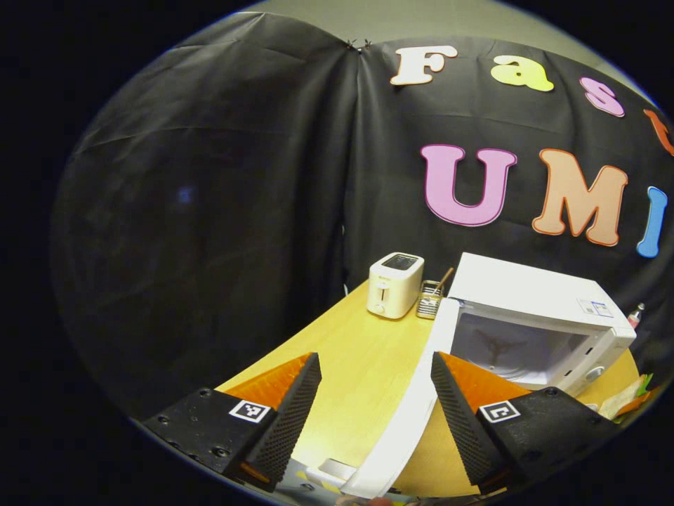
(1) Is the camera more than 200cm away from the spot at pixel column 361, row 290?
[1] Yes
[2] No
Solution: [2]
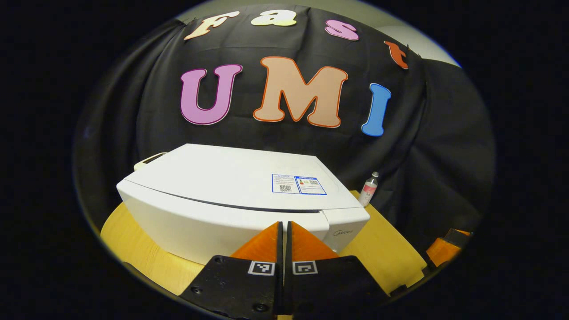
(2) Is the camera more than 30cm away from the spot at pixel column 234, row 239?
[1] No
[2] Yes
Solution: [1]
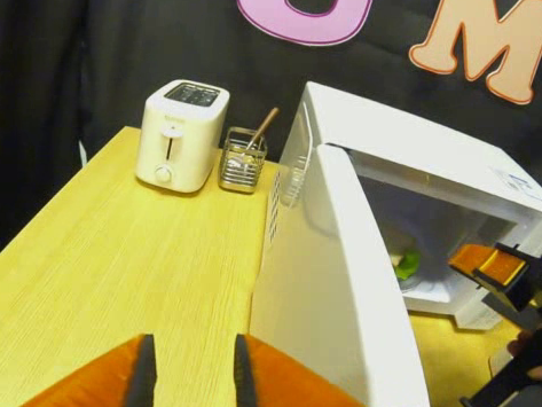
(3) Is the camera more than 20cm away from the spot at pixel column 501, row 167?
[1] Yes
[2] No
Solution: [1]
